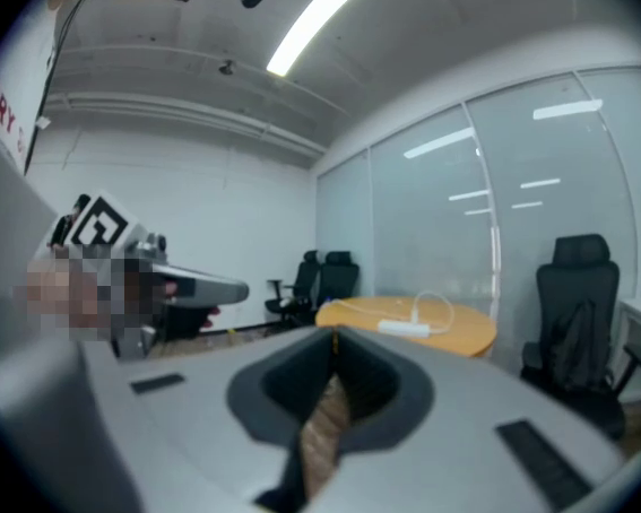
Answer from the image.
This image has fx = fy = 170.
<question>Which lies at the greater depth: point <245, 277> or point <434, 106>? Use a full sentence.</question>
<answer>Of point <245, 277> and point <434, 106>, the one sitting further away is point <245, 277>.</answer>
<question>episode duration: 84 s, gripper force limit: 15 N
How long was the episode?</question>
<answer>The episode was 84 s long.</answer>
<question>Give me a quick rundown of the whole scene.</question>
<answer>It's an office-type room seen through a wide-angle lens, with dark jaws holding a brown item in the foreground. Behind that is a round yellow-orange table with a white power strip and cable on it, plus several black office chairs. There's a white wall, frosted glass panels on the right, and on the left a partly pixelated area next to a device with a black-and-white square marker.</answer>
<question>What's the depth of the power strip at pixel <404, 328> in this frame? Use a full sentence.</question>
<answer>The image puts the power strip at pixel <404, 328> at a depth of 0.65 m.</answer>
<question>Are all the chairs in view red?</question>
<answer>No, they're black.</answer>
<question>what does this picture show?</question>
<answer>A wide-angle view from a gripper camera in an office room with black chairs, a round wooden-looking table and frosted glass panels.</answer>
